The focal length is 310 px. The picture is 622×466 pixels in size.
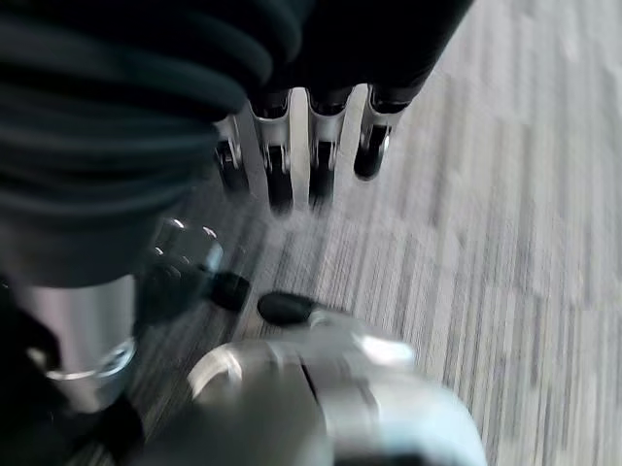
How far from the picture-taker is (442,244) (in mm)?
656

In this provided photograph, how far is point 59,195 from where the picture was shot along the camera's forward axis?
65 millimetres

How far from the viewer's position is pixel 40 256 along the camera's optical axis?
7.9 centimetres

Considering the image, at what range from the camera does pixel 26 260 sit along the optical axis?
79mm

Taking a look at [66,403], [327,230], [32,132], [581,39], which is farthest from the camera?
[581,39]

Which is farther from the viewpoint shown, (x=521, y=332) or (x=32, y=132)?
(x=521, y=332)

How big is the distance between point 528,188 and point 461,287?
30.0 centimetres

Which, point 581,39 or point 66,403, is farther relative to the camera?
point 581,39

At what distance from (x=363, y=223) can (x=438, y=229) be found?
16.5 centimetres

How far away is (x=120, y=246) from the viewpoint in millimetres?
86

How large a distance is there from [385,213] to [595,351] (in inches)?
21.13

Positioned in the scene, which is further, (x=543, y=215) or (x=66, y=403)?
(x=543, y=215)

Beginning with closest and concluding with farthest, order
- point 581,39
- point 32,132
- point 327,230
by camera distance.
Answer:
1. point 32,132
2. point 327,230
3. point 581,39

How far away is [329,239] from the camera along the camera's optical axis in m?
0.632

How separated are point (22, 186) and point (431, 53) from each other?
0.104 metres

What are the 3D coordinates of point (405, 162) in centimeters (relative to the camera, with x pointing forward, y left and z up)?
(68.9, -24.7, 19.3)

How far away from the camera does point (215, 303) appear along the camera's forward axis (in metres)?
0.564

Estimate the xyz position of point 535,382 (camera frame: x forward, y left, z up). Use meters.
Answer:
(0.628, -0.489, -0.273)

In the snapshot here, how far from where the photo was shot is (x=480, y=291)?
0.646 m

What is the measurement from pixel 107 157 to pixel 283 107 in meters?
0.103

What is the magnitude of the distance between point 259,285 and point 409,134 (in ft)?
1.600

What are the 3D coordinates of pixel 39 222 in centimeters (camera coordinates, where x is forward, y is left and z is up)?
(7.0, 5.7, 0.6)

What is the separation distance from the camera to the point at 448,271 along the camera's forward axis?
2.121ft
